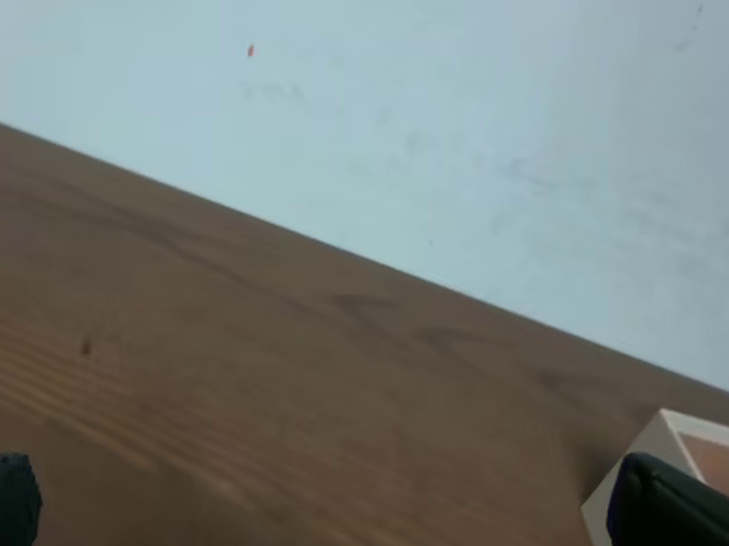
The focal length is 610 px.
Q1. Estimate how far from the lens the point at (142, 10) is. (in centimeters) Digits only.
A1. 57.5

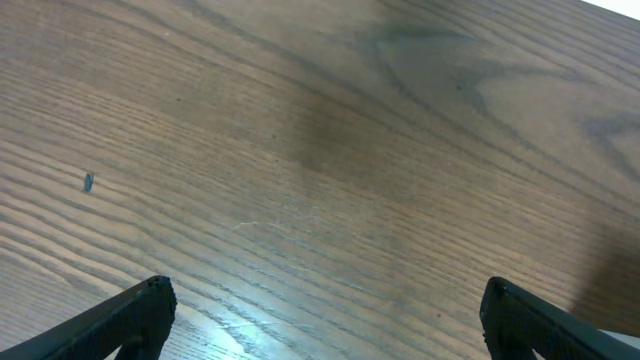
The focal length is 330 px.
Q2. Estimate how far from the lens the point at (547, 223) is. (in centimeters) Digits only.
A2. 24.6

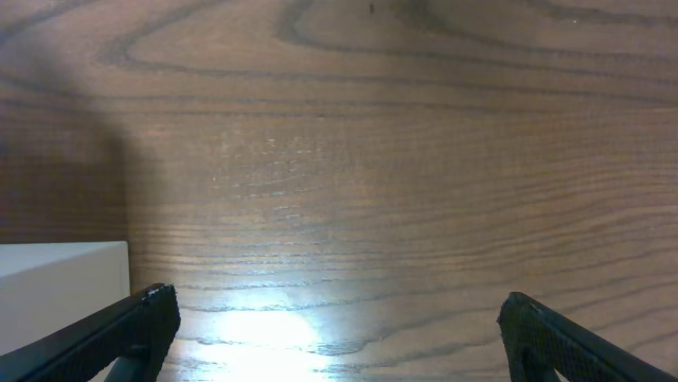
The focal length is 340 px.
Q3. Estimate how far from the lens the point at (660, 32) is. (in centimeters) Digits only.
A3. 23.5

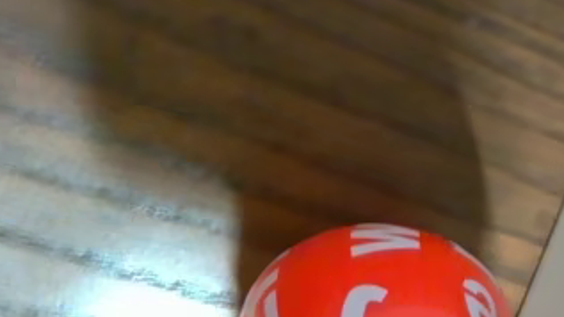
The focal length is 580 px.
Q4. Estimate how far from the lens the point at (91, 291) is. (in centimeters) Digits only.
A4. 11.6

